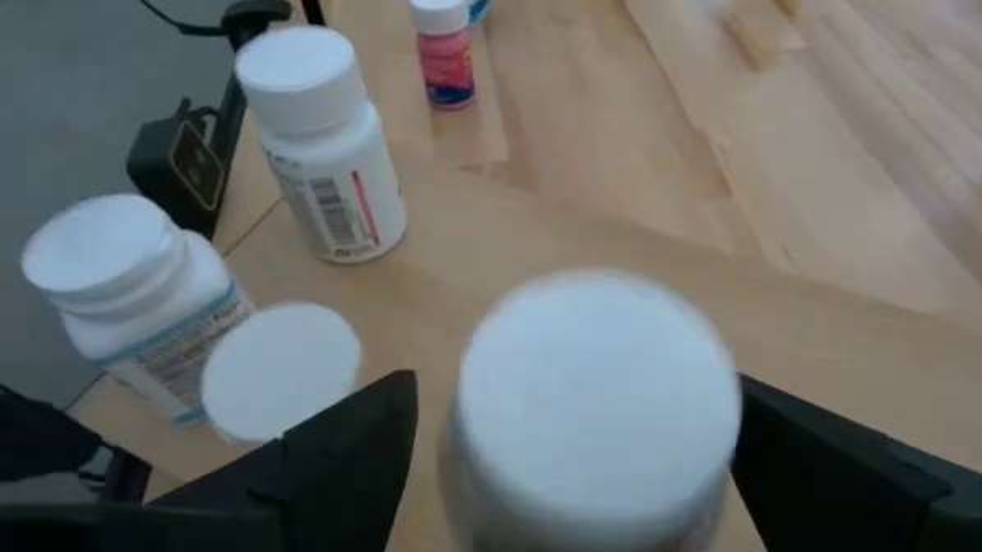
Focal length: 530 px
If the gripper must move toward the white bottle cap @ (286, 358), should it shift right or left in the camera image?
left
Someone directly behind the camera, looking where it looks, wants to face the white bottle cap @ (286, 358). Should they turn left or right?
left
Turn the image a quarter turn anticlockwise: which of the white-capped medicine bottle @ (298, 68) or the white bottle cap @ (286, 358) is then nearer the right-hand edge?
the white bottle cap
